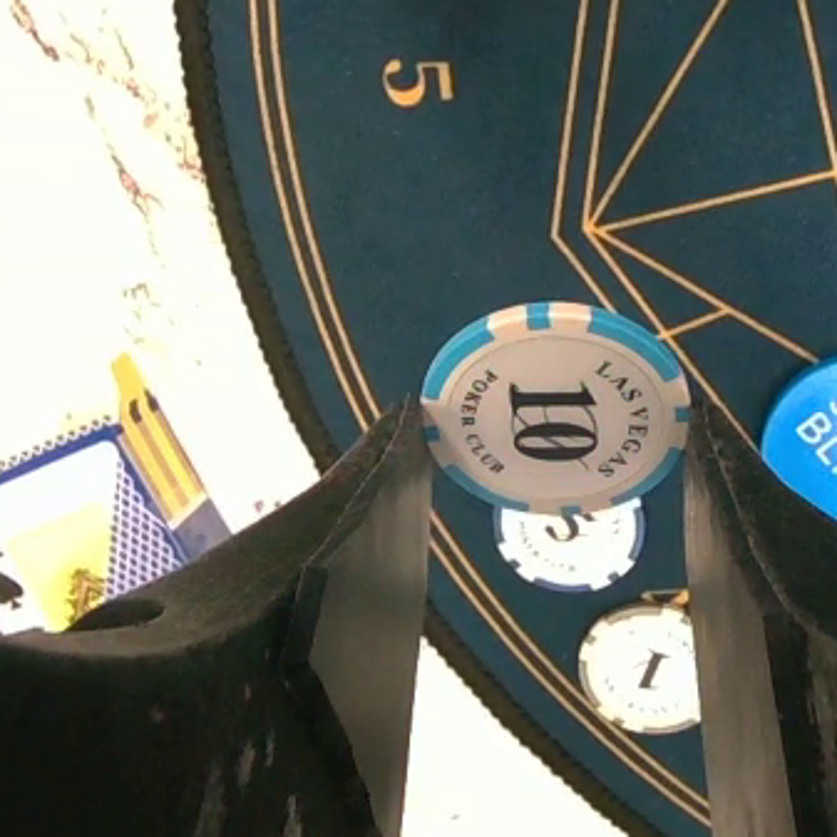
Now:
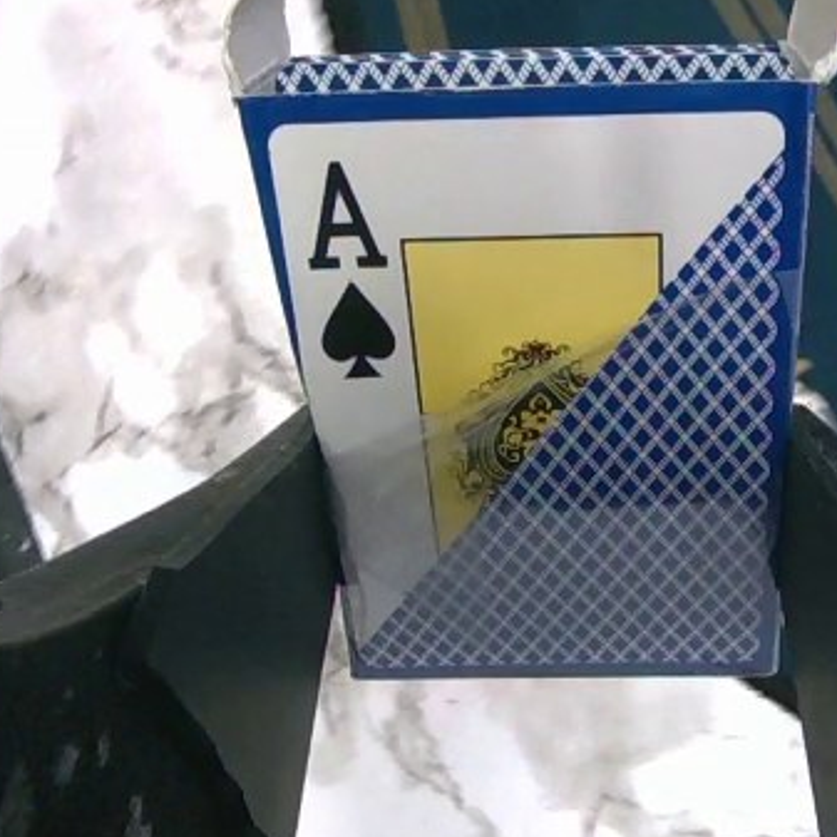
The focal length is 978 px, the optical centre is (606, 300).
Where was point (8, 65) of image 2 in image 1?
[18, 344]
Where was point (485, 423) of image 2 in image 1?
hidden
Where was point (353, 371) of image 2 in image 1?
moved
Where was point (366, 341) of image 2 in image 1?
moved
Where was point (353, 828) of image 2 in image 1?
out of view
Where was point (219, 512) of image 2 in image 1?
on the gripper
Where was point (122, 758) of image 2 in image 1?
on the gripper
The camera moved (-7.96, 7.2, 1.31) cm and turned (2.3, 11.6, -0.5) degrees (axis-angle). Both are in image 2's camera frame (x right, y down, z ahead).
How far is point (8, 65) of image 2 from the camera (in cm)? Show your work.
In image 1: (18, 344)
Lens distortion: too large to triangulate
Estimated depth: about 21.3 cm
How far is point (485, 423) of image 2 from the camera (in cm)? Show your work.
In image 1: hidden, so can't triangulate
Estimated depth: about 12.5 cm
